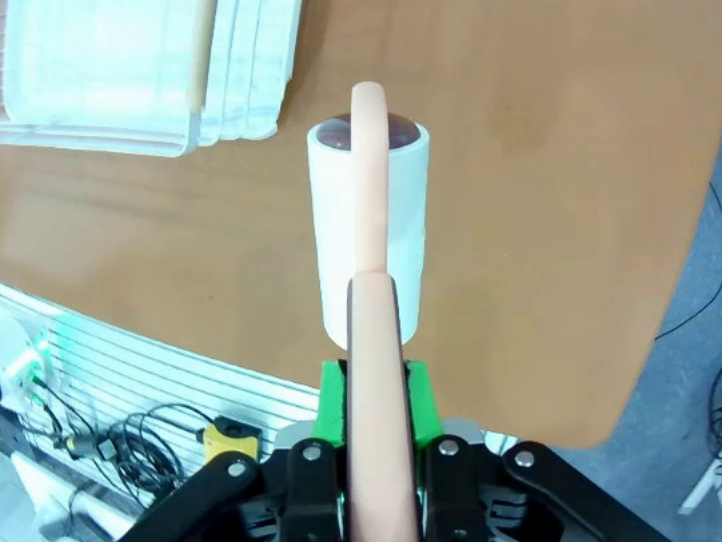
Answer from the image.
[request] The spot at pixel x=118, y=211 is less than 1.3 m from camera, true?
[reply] Yes
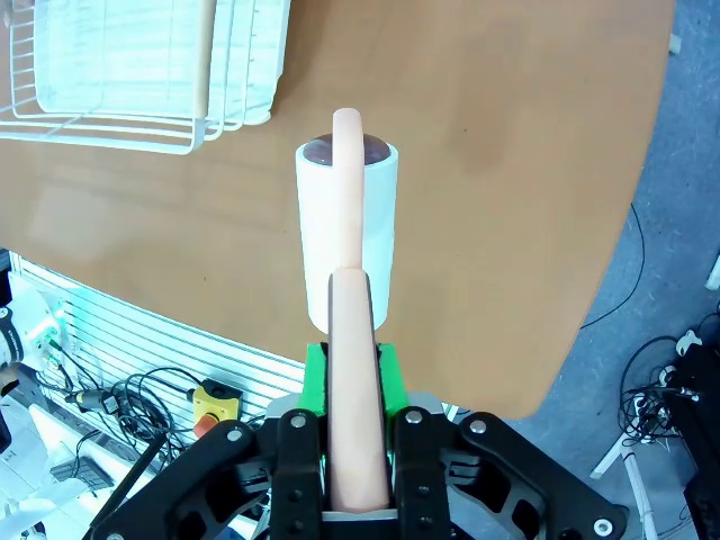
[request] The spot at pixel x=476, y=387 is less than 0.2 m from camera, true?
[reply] No
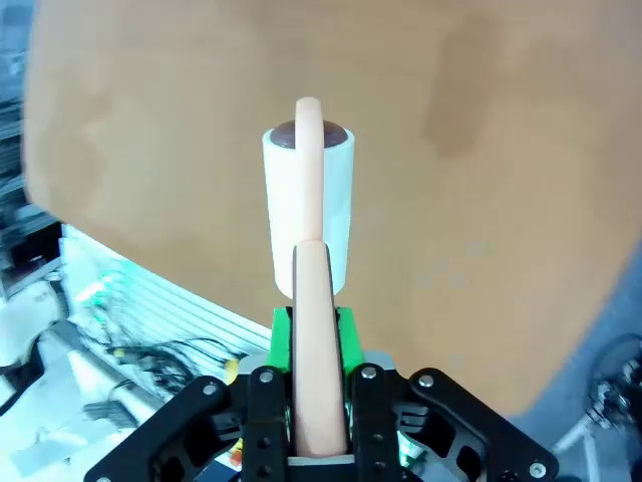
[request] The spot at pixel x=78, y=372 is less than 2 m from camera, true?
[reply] Yes
